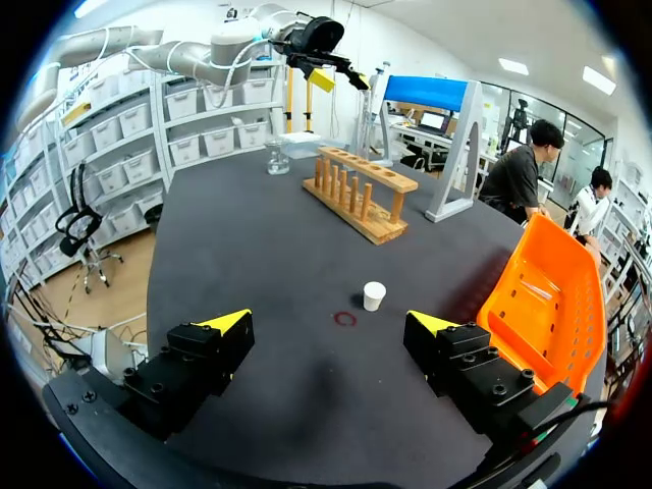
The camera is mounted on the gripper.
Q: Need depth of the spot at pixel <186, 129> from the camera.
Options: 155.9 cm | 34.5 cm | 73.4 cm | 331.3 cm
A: 155.9 cm
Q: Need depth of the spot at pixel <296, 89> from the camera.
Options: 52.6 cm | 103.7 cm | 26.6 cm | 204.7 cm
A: 204.7 cm
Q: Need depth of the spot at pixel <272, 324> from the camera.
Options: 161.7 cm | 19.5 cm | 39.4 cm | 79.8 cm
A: 19.5 cm
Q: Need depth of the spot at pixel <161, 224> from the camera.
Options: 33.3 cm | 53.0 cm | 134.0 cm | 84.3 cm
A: 33.3 cm
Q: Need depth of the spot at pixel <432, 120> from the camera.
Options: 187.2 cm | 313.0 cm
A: 187.2 cm
